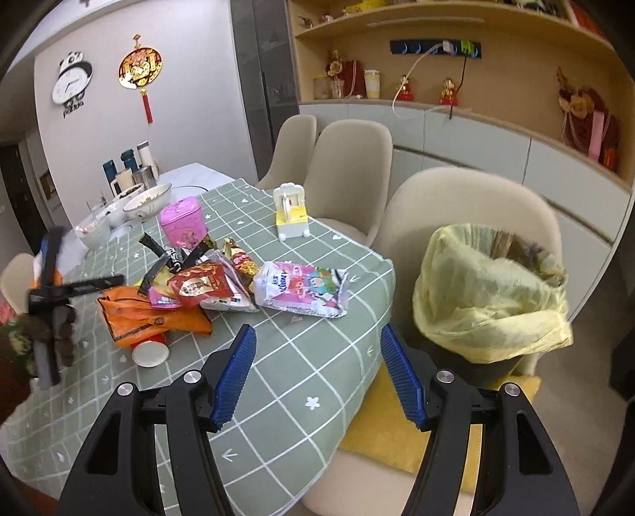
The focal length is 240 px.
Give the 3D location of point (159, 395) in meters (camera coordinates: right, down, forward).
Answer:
(-0.056, 0.045, 0.064)

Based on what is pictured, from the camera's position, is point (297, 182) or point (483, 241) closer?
point (483, 241)

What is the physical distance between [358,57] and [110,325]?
1621 mm

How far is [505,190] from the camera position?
1.081ft

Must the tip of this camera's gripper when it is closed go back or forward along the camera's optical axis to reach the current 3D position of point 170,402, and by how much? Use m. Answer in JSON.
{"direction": "back", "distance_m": 0.071}

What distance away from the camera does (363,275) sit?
34.1 cm

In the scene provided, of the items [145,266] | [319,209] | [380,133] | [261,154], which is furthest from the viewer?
[261,154]

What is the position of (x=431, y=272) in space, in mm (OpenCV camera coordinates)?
(153, 7, 306)

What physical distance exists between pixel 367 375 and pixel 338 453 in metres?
0.294

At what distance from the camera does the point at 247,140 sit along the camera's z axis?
200.1 cm

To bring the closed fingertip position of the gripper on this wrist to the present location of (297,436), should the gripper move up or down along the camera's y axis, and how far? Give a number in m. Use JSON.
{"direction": "down", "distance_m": 0.122}

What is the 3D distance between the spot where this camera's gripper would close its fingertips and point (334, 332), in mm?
151

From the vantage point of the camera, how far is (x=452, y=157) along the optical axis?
75.7 centimetres

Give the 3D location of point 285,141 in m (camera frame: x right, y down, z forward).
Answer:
(-0.191, -0.740, 1.312)

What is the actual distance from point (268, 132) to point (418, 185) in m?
1.703

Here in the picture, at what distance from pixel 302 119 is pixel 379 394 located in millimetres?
1335

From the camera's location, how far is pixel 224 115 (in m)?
1.737

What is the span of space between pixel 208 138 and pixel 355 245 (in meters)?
2.021

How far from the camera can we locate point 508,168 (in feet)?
1.941

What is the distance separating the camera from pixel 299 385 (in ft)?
0.754

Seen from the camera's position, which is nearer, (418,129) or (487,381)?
(487,381)

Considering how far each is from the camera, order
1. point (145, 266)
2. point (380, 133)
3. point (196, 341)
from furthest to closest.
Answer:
point (380, 133)
point (145, 266)
point (196, 341)

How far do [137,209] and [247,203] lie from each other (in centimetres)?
34.3

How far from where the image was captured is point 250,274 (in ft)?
1.011

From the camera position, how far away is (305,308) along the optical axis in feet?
0.927

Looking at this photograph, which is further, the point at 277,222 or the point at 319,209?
the point at 319,209

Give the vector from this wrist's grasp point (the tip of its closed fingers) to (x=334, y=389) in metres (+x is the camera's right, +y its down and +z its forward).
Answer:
(0.016, 0.087, 0.096)
